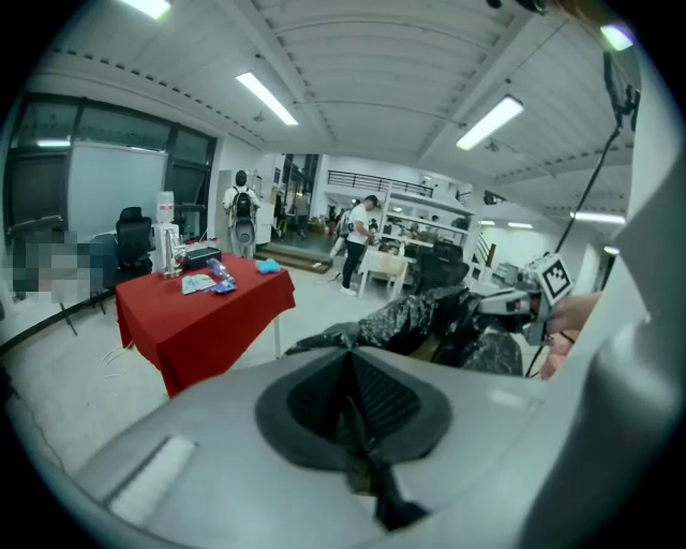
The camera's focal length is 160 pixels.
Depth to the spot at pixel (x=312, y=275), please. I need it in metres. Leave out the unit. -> 3.16
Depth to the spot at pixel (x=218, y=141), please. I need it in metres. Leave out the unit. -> 2.25
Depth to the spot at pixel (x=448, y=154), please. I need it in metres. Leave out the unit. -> 2.59
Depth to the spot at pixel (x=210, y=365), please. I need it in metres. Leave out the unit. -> 0.46
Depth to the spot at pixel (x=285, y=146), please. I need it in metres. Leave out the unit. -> 3.26
